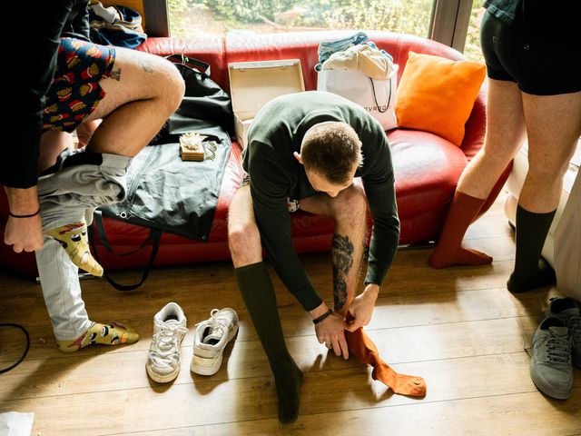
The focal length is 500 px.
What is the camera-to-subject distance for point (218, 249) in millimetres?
2025

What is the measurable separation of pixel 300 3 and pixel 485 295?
185 cm

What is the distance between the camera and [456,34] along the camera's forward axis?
9.73 ft

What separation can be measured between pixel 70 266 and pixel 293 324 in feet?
2.63

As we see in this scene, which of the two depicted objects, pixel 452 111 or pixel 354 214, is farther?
pixel 452 111

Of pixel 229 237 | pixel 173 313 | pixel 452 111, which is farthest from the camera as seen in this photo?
pixel 452 111

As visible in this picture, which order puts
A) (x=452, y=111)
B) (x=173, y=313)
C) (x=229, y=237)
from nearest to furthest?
(x=229, y=237)
(x=173, y=313)
(x=452, y=111)

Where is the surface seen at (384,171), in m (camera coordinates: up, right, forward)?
(0.15, 0.29, 1.55)

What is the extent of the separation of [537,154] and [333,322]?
894 millimetres

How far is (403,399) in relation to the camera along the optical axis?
5.22 feet

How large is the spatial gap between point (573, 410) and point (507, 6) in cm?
127

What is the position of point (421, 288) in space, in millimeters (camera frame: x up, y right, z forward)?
(-287, 535, 2035)

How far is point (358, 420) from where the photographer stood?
5.01 ft

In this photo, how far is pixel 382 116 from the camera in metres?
2.39

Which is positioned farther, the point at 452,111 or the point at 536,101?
the point at 452,111

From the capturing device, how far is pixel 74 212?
1510mm

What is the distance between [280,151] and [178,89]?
0.35 m

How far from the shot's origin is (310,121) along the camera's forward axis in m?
1.42

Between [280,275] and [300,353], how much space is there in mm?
348

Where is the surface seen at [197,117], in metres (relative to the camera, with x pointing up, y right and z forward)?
(0.48, -0.44, 2.38)

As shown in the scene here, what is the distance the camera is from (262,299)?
4.96 feet

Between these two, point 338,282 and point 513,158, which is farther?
point 513,158

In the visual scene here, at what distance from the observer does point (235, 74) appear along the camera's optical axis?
244cm
